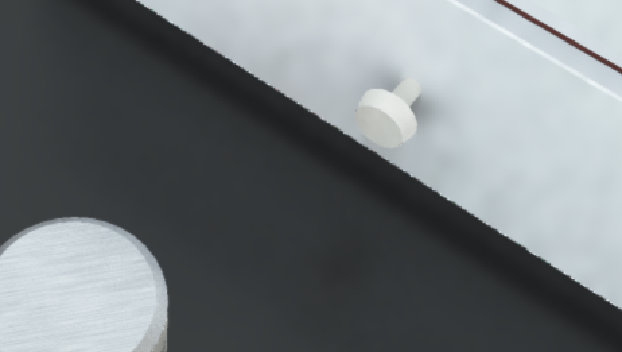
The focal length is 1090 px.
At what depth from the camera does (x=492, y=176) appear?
0.495m

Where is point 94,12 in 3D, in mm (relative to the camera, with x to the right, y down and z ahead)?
(-117, -88, 584)

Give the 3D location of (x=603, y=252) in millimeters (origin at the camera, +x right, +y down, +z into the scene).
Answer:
(129, 34, 487)

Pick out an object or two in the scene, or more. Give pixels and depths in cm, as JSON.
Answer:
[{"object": "can", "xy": [76, 348], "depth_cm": 35.7}]

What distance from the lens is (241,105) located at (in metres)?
0.564

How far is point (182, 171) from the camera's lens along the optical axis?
53.9cm

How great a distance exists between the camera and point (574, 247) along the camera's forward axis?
1.629 ft

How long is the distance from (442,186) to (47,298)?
0.731 ft

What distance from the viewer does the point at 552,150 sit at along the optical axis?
459 millimetres

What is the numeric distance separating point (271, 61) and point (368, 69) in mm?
61

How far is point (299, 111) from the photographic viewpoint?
22.32 inches

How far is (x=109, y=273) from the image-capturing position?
372 millimetres

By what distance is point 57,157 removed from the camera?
0.534 meters
